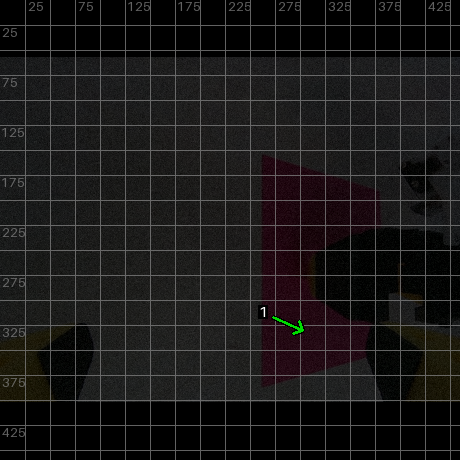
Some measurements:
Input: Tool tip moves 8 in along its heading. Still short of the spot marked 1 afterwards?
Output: no
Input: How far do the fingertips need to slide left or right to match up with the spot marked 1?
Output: right 2.6 in
